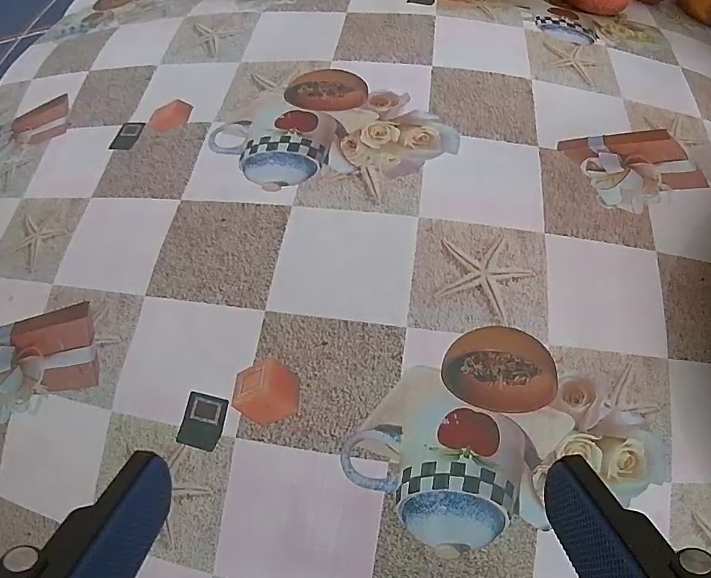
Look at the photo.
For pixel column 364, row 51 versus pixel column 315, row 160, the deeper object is pixel column 364, row 51.
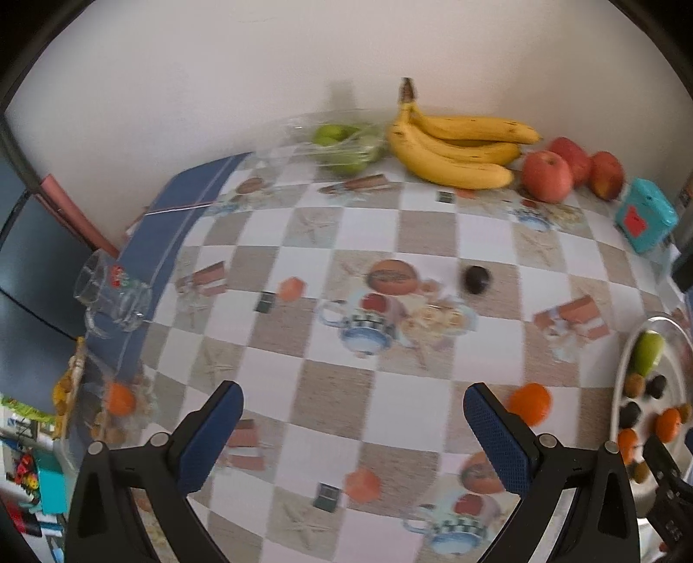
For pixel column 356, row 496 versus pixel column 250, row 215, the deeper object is pixel column 250, row 215.
